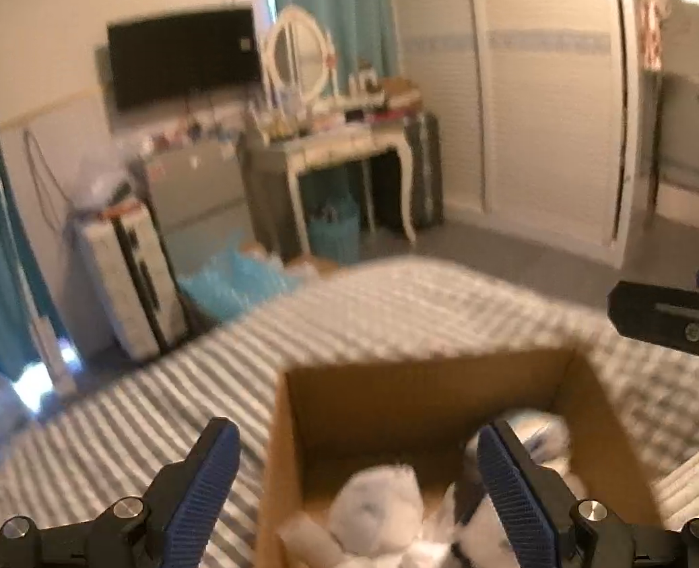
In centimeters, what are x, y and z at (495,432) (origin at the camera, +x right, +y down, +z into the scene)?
(3.9, 3.8, 9.9)

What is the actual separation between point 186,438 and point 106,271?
1235mm

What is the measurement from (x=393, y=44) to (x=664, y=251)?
2047 mm

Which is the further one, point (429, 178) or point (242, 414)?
point (429, 178)

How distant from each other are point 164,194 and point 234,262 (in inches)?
16.32

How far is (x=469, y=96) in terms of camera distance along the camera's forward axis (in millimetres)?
2110

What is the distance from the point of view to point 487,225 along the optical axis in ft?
7.810

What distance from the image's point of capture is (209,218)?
5.258 feet

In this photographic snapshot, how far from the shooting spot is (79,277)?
62.52 inches

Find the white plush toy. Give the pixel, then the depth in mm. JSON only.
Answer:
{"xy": [364, 540], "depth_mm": 200}

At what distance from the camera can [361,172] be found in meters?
2.356

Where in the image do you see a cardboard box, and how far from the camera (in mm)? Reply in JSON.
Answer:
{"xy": [425, 392], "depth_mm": 279}

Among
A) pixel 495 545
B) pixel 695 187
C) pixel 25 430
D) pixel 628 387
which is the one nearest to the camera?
pixel 495 545

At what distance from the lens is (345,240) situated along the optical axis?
2.006 metres

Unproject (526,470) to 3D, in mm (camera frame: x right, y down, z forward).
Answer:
(41, 42, 83)

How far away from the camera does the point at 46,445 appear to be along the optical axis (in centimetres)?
31.2

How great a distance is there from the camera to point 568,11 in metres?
1.446

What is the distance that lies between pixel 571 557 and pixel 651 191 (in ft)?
10.556

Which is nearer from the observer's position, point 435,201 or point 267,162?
point 267,162
